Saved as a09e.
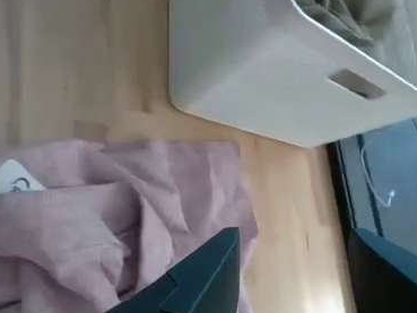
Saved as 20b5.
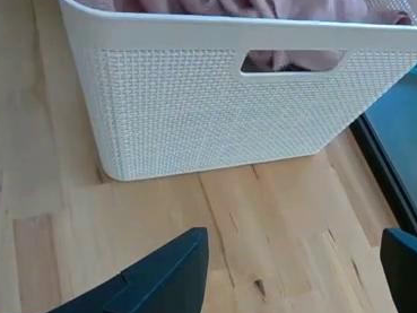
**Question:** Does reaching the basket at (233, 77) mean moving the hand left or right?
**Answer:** Left, judging by the image.

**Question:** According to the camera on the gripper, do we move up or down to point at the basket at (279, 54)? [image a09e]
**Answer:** Needs to go up.

